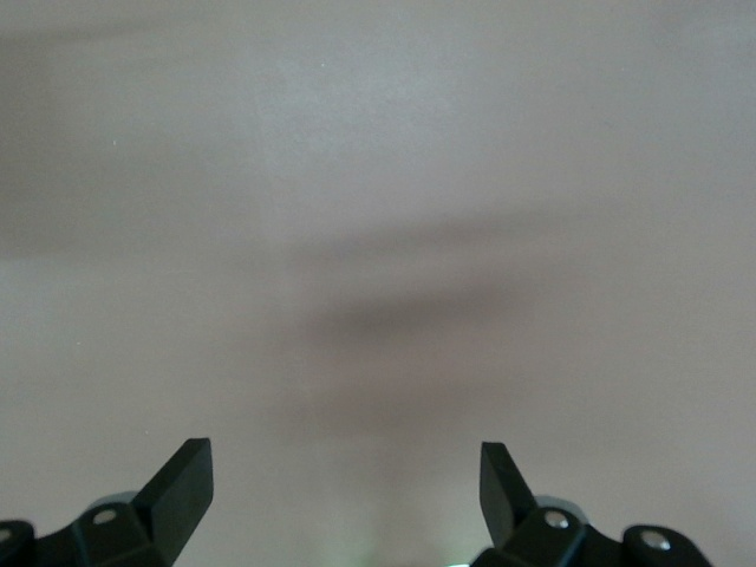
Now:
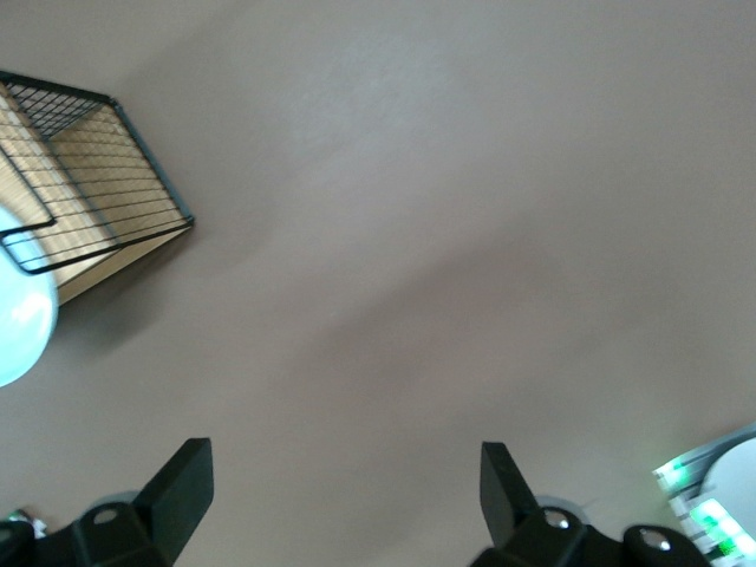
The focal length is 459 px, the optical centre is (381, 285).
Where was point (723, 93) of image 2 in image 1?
[473, 301]
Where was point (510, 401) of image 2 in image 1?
[219, 482]
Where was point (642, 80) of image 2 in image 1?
[413, 262]
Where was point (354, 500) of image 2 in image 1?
[42, 522]
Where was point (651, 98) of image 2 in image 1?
[416, 280]
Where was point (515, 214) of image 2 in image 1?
[272, 326]
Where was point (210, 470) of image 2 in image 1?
on the gripper
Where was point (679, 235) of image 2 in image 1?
[406, 399]
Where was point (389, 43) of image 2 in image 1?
[207, 134]
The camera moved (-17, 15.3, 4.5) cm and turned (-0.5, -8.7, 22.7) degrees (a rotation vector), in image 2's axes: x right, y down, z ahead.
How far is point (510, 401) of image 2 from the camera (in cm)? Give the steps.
Same point in image 1: (219, 482)
Lens distortion: small
Without the rotation = (219, 482) rotated by (0.5, 8.7, -22.7) degrees = (376, 504)
Parallax in x = 376 - 510 = -134 px
Pixels from centre = 376 - 381 = -5 px
Depth = (focal length * move right - pixels from centre * move ahead) / parallax = (459 * (-17) - (-5) * 4.5) / (-134) = (-7803 - (-22.5)) / (-134) = -7780.5 / (-134) = 58.1 cm
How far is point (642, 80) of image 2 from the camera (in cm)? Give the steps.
Same point in image 1: (413, 262)
Lens distortion: small
Without the rotation = (413, 262) rotated by (0.5, 8.7, -22.7) degrees = (470, 233)
Parallax in x = 470 - 642 = -172 px
Pixels from centre = 470 - 381 = 89 px
Depth = (focal length * move right - pixels from centre * move ahead) / parallax = (459 * (-17) - 89 * 4.5) / (-172) = (-7803 - 400.5) / (-172) = -8203.5 / (-172) = 47.7 cm
